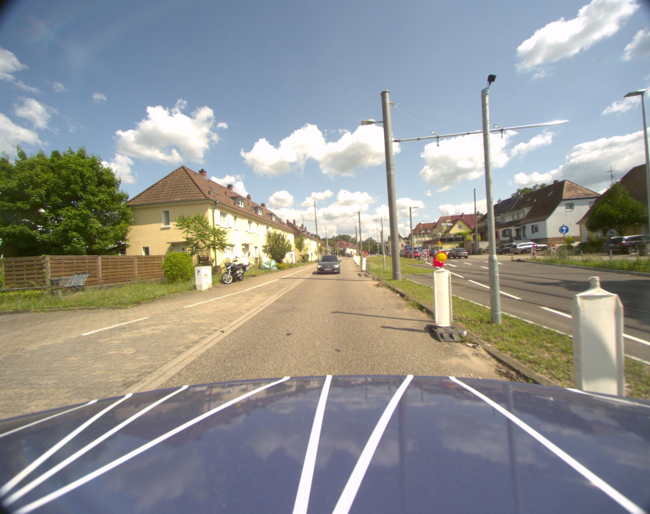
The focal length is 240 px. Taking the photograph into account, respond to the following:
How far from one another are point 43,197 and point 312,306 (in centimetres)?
1997

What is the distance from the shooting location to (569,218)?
34048 mm

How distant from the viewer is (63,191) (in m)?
16.0

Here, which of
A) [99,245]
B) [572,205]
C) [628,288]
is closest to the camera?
[628,288]

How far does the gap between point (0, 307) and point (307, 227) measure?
68.6 m

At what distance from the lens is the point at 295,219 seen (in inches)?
2472

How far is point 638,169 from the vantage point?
2645 centimetres

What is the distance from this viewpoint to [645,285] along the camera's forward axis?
335 inches

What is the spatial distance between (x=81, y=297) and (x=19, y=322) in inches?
103

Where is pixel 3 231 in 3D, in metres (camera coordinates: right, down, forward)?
(-19.56, -1.53, 14.93)

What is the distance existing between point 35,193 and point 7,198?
3.11 metres

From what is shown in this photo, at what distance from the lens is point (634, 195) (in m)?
24.9

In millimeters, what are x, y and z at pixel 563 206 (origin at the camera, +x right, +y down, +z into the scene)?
(34789, -7261, 34134)

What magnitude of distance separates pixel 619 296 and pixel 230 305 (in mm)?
12285

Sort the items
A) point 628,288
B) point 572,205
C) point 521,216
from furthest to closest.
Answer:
point 521,216
point 572,205
point 628,288

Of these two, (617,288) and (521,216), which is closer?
(617,288)

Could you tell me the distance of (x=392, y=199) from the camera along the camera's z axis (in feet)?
40.4

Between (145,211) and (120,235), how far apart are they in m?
3.21

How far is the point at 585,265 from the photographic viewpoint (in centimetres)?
1424

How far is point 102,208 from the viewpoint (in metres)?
17.3

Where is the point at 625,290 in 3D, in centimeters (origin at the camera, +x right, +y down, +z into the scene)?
(1008, 112, 784)

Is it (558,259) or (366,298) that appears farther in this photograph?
(558,259)
